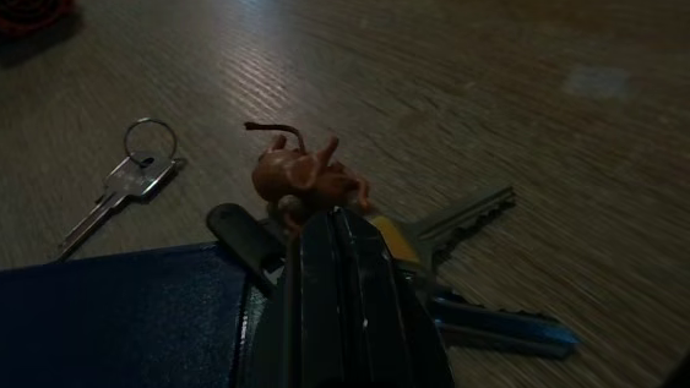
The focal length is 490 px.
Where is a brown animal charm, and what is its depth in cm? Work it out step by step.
Position in the image: (299, 181)
Endpoints: (252, 179), (346, 167)
Span in the image = √((346 − 252)² + (179 − 167)²) = 95 px
Physical span ≈ 3.0 cm
Distance = focal length × physical span ÷ span in the image = 490 × 3.0 ÷ 95 = 15.5 cm
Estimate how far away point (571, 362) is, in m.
0.104
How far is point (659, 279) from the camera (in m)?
0.112
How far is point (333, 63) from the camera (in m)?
0.223
